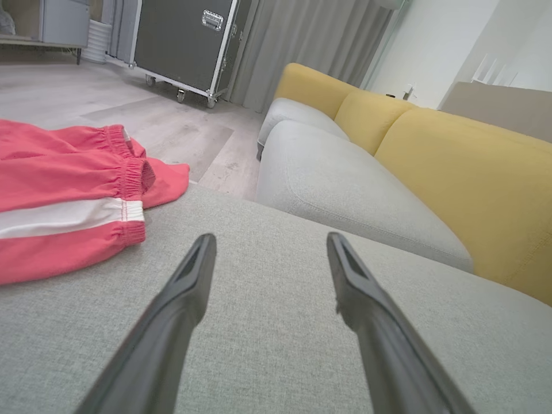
### I want to know how far pixel (96, 158) is from the camera.
about 249 mm

### Tell me the distance from the camera to the gathered waistband seen at (129, 172).
about 256 mm

### Which one is deeper in the image, pixel (139, 191) or pixel (444, 176)?
pixel (444, 176)

### How far back from the lens is pixel (201, 172)?
about 1418 mm

### For this image, determine the depth of pixel (23, 280).
about 189 mm

